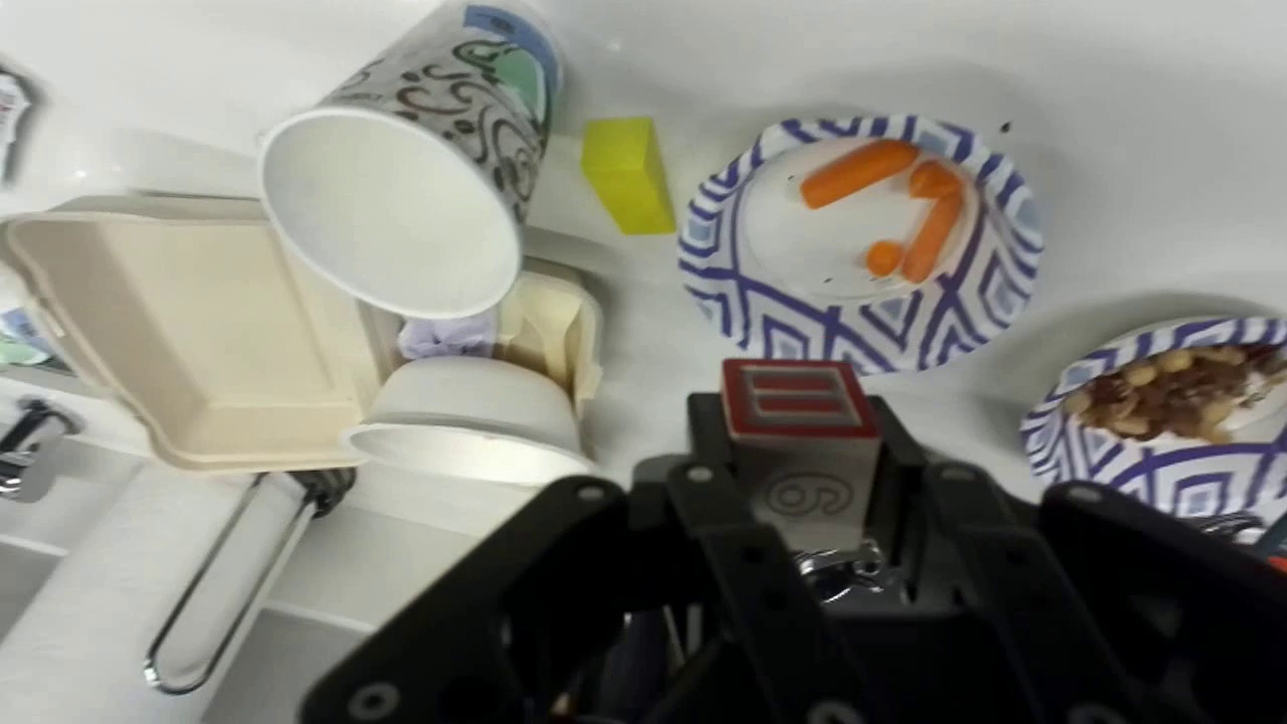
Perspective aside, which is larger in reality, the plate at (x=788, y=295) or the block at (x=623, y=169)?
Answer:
the plate
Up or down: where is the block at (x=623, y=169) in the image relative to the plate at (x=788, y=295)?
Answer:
up
